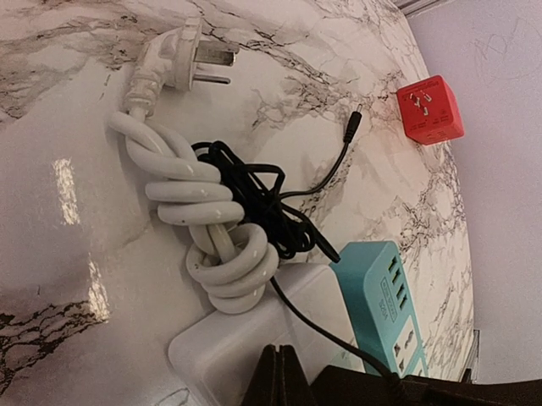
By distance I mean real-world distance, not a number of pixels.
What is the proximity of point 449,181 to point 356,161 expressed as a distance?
0.29 metres

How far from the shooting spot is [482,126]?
1.398ft

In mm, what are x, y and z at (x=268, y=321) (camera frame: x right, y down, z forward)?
(-3, 41, 99)

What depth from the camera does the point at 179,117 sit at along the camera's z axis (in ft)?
0.39

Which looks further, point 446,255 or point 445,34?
point 445,34

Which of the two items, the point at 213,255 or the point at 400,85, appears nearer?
the point at 213,255

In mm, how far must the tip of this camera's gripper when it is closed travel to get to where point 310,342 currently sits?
22

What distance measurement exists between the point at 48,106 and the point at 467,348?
65.6 centimetres

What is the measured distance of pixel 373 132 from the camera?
9.28 inches

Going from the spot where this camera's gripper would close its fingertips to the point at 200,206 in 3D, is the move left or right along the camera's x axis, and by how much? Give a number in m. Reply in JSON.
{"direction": "left", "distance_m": 0.026}

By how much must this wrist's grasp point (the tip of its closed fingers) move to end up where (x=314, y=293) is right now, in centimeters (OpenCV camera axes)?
(1.5, -1.7, 2.4)

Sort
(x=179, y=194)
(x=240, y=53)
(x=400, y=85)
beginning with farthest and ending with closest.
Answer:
(x=400, y=85), (x=240, y=53), (x=179, y=194)

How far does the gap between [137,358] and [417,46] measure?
0.59 metres

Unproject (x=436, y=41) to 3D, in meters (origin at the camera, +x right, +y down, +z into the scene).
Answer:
(0.318, -0.334, 0.440)

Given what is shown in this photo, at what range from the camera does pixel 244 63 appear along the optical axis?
14.8cm

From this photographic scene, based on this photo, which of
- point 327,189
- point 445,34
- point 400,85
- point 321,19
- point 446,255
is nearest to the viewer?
point 327,189

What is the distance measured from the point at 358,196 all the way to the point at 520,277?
505 mm

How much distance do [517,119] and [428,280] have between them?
1.225ft

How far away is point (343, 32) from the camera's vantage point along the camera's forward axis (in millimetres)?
237

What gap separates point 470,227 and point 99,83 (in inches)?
23.79

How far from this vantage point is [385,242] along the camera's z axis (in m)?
0.17

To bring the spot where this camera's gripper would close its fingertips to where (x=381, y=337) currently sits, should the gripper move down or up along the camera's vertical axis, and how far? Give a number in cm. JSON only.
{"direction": "down", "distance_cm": 2.3}

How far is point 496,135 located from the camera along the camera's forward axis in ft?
1.35

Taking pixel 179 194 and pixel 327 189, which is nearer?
pixel 179 194

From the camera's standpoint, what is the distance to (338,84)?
21.1 cm

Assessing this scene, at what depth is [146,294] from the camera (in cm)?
9.9

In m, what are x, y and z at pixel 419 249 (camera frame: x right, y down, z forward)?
(0.151, 0.044, 0.274)
